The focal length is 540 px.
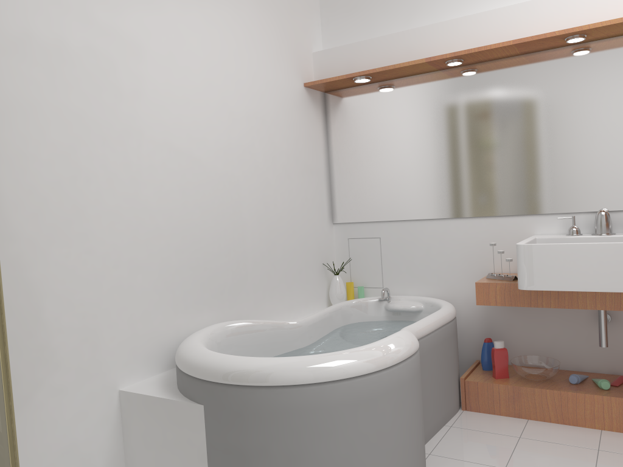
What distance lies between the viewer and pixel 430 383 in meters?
2.63

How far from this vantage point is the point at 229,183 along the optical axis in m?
2.77

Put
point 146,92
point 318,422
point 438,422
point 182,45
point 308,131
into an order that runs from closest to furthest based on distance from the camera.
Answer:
1. point 318,422
2. point 146,92
3. point 182,45
4. point 438,422
5. point 308,131

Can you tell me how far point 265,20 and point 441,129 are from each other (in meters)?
1.21

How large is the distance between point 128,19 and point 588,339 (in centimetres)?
278

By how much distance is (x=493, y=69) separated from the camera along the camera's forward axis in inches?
121

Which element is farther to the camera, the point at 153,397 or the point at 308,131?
the point at 308,131

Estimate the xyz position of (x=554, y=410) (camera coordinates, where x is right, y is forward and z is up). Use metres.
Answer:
(1.22, 2.71, -0.89)

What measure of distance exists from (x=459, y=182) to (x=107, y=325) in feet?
6.95

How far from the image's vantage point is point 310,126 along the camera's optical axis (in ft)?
11.4

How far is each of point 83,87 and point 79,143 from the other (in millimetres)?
220

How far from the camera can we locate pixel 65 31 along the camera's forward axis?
6.54ft

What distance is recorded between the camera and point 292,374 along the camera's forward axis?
5.87 feet

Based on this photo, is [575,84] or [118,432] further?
[575,84]

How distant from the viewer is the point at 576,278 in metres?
2.44

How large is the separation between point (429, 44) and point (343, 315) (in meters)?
1.67

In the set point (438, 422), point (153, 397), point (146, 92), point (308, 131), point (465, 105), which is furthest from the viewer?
point (308, 131)

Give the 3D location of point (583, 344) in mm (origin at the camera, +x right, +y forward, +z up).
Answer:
(1484, 2942, -605)

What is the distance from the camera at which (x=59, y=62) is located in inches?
77.7

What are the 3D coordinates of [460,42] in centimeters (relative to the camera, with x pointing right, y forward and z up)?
(84, 302, 107)

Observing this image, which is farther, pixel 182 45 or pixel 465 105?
pixel 465 105

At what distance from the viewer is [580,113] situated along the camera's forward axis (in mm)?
2856

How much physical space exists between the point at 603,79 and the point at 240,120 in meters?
1.90
